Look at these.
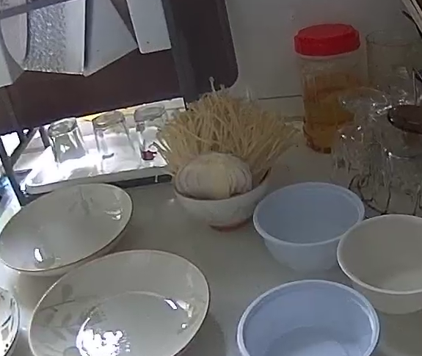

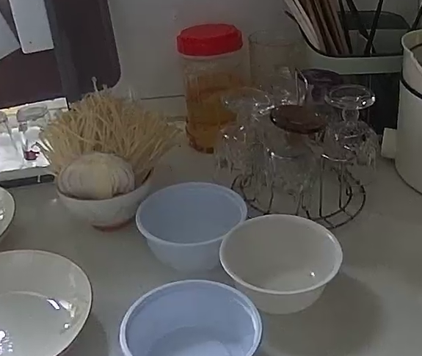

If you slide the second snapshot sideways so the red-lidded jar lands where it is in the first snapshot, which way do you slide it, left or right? right
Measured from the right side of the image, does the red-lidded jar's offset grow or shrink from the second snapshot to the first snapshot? shrink
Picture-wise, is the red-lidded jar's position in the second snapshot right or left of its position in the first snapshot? left
